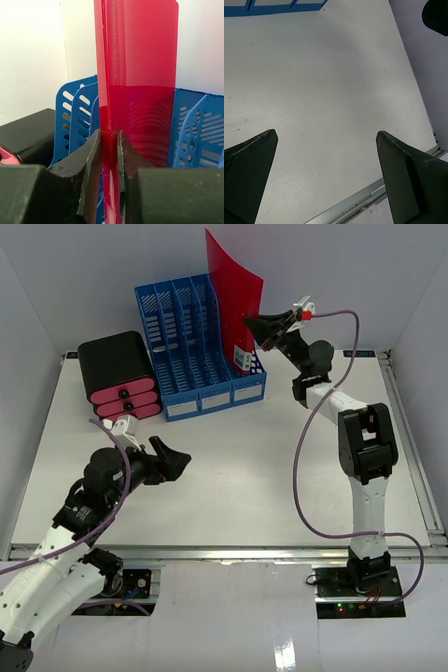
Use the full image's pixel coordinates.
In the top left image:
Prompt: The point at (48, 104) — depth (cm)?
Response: 76.5 centimetres from the camera.

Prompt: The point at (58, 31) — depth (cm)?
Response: 70.1 centimetres from the camera.

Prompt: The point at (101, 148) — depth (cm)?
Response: 12.8 centimetres from the camera.

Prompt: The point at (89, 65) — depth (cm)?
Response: 62.3 centimetres from the camera.

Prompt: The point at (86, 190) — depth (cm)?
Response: 7.2 centimetres from the camera.

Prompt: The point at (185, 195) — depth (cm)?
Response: 3.0 centimetres from the camera.

